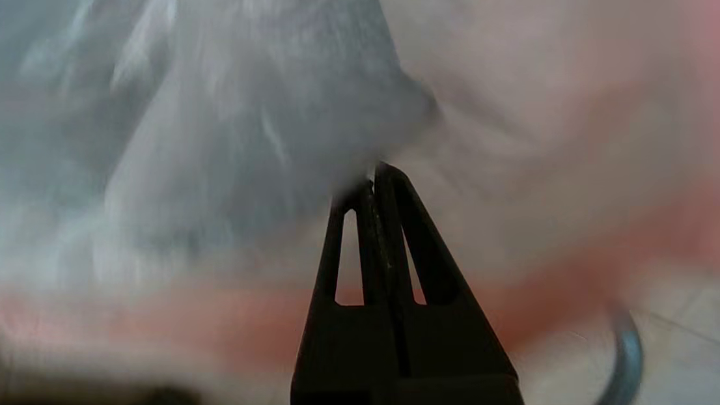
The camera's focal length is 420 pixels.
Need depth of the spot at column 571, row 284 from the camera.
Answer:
37.7 centimeters.
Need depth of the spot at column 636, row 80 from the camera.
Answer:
31.4 centimeters.
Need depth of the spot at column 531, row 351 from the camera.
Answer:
40.2 centimeters.
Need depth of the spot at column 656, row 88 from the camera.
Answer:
31.4 centimeters.
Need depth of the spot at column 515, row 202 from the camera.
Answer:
35.8 centimeters.
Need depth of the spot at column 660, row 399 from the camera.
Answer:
40.9 centimeters.
